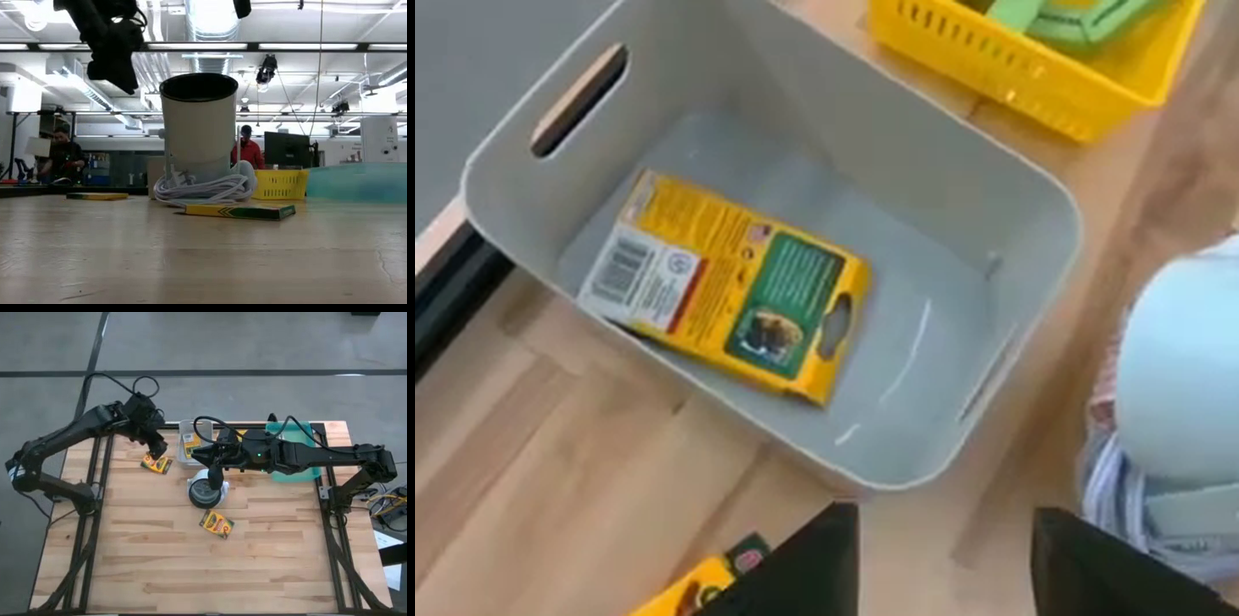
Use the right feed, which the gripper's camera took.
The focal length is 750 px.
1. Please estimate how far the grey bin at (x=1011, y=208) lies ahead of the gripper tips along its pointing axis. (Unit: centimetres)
Something like 21.8 centimetres.
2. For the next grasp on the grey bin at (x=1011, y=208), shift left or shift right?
My answer: right.
